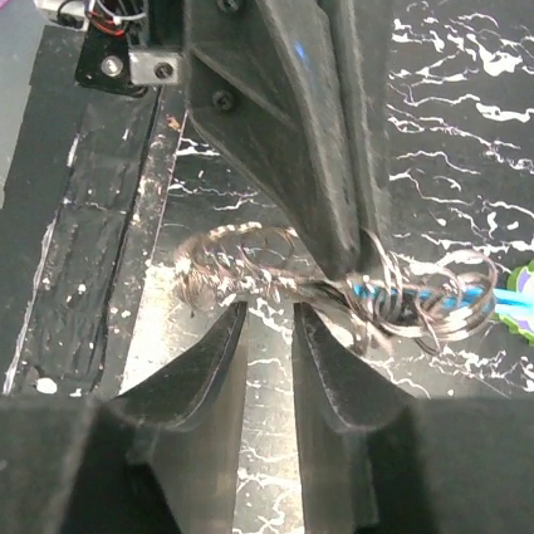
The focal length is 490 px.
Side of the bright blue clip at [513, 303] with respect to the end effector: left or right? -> Right
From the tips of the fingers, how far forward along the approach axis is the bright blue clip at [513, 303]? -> ~16.4 centimeters
